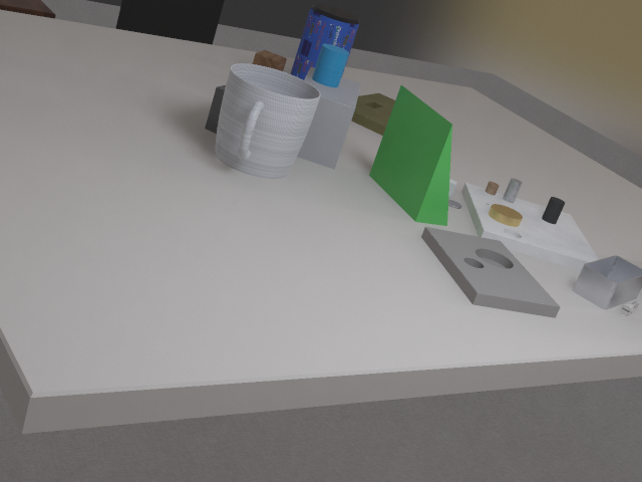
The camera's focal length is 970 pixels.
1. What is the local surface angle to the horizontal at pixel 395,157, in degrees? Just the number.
90
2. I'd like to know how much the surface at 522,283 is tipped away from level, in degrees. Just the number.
0
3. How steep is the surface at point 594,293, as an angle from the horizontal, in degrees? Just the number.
90
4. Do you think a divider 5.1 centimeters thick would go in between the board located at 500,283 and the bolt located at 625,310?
yes
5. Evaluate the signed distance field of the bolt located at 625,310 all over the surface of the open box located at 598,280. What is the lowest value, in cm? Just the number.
0.8
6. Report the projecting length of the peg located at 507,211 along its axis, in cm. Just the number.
1.0
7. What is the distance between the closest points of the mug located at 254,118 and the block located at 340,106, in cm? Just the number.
2.4
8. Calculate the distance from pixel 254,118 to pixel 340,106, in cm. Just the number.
16.1
